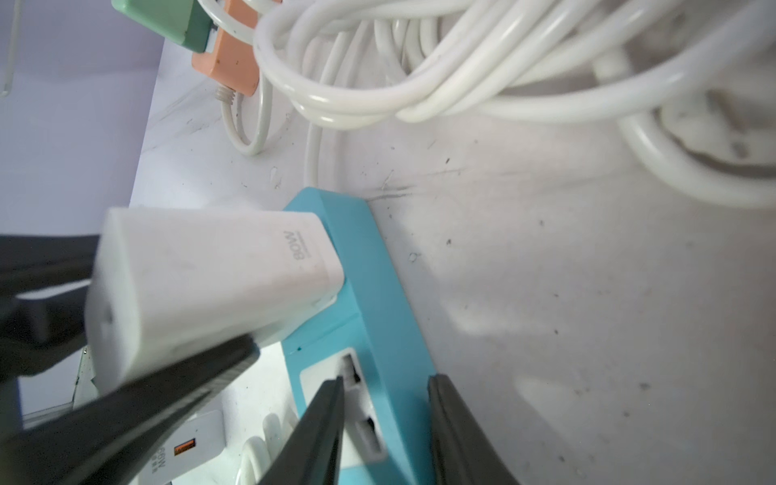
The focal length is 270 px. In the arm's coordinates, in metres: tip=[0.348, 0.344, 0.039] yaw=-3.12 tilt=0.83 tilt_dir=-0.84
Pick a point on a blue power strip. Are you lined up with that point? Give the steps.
Blue power strip: pixel (370, 322)
Spot straight below the gripper: (385, 392)
Offset right in the picture ≈ -0.004 m
Offset up in the picture ≈ 0.022 m
Picture right, in the arm's axes = (cos(yaw), sin(yaw)) = (cos(-3.12), sin(-3.12)) = (-1.000, -0.022)
Picture up, in the arm's axes = (-sin(yaw), cos(yaw)) = (0.022, -1.000)
Move = offset right * picture right + offset up * picture up = -0.004 * (-1.000, -0.022) + 0.022 * (0.022, -1.000) = (0.004, -0.022) m
Target = tip + move = (0.348, 0.344) + (0.004, -0.022) = (0.352, 0.322) m
Length of the move = sqrt(0.004^2 + (-0.022)^2) = 0.022 m
Lined up (within 0.02 m)? 0.022 >= 0.02, so no
